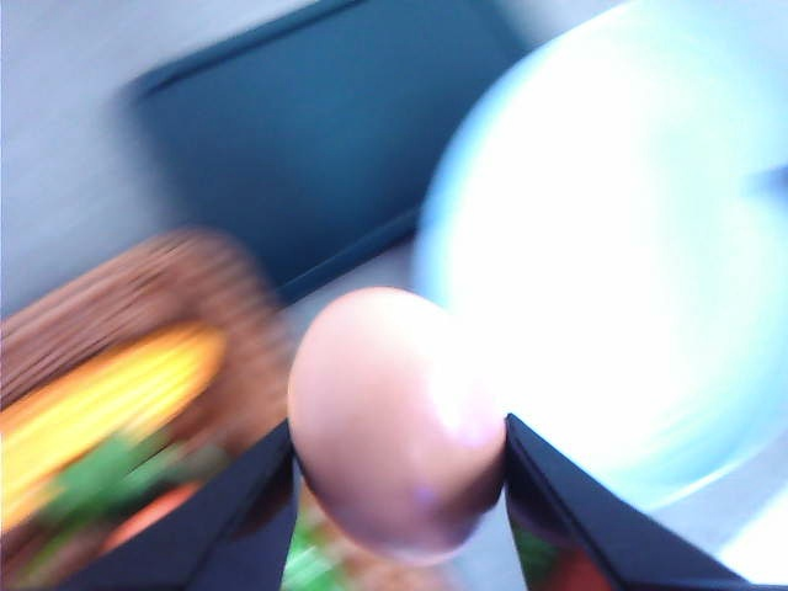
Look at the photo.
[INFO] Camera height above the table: 33.6 centimeters
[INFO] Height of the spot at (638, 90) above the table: 14.6 centimeters
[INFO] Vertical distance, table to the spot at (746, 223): 12.4 centimeters
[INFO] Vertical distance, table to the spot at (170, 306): 5.1 centimeters
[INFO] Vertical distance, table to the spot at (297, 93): 0.0 centimeters
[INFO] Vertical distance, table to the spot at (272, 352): 5.3 centimeters
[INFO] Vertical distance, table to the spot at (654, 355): 10.8 centimeters
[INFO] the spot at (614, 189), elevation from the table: 12.8 centimeters
